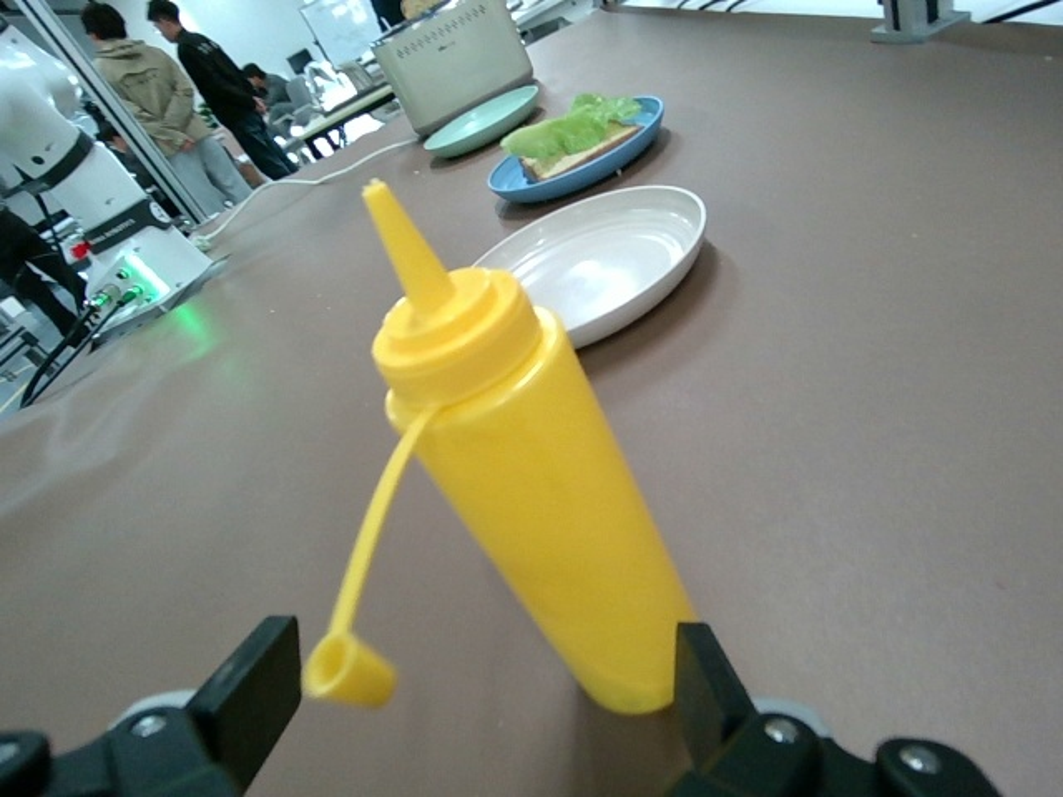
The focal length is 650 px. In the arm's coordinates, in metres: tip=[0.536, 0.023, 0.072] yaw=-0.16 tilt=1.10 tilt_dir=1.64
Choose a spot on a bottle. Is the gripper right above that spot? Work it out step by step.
Bottle: at (532, 497)
Where the gripper would land: (601, 759)
Offset right in the picture: about 0.026 m, ignoring height (the point only appears left of the landing spot because of the viewpoint)
Offset up in the picture: about 0.010 m
Picture right, in the arm's axes = (cos(yaw), sin(yaw)) = (cos(-0.16), sin(-0.16)) = (0.987, -0.159)
Picture up, in the arm's axes = (-sin(yaw), cos(yaw)) = (0.159, 0.987)
Move = offset right * picture right + offset up * picture up = 0.026 * (0.987, -0.159) + 0.010 * (0.159, 0.987) = (0.027, 0.006) m
Goal = tip + move = (0.536, 0.023) + (0.027, 0.006) = (0.563, 0.029) m
Distance to move = sqrt(0.027^2 + 0.006^2) = 0.028 m
Lined up (within 0.02 m)? 0.028 >= 0.02, so no
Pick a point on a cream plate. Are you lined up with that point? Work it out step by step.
Cream plate: at (590, 263)
Where the gripper would land: (601, 759)
Offset right in the picture: about 0.030 m
Offset up in the picture: about 0.346 m
Picture right, in the arm's axes = (cos(yaw), sin(yaw)) = (cos(-0.16), sin(-0.16)) = (0.987, -0.159)
Picture up, in the arm's axes = (-sin(yaw), cos(yaw)) = (0.159, 0.987)
Move = offset right * picture right + offset up * picture up = 0.030 * (0.987, -0.159) + 0.346 * (0.159, 0.987) = (0.085, 0.337) m
Goal = tip + move = (0.536, 0.023) + (0.085, 0.337) = (0.621, 0.360) m
Distance to move = sqrt(0.085^2 + 0.337^2) = 0.348 m
Lined up (within 0.02 m)? 0.348 >= 0.02, so no
